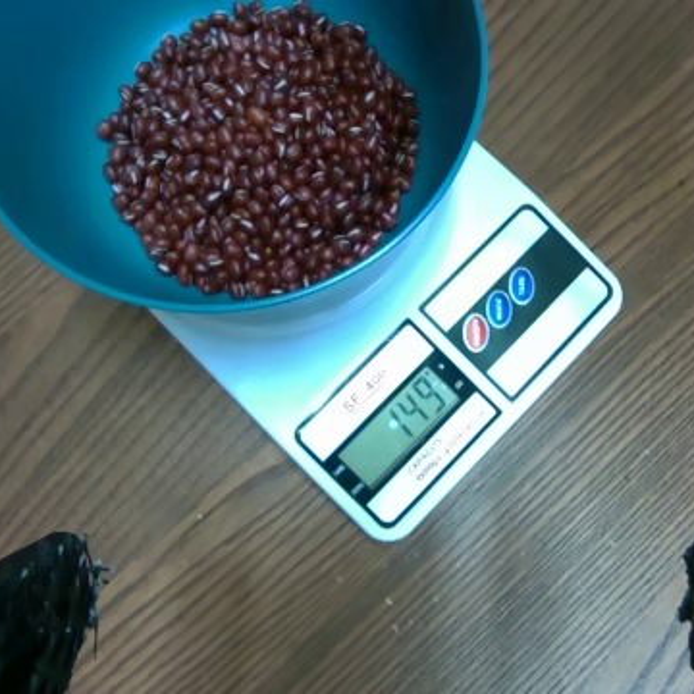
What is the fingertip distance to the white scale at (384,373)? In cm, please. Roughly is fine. 16 centimetres.
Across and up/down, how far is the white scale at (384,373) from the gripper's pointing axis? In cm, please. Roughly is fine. 1 centimetre left; 5 centimetres down.
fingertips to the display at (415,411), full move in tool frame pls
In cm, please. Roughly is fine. The gripper should go 1 centimetre right, 7 centimetres down and 15 centimetres forward.
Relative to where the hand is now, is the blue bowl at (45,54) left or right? Left.
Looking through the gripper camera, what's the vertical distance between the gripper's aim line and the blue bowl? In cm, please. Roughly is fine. 7 centimetres up.
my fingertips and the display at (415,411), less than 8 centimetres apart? No.
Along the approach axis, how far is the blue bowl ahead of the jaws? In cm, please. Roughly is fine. 18 centimetres.
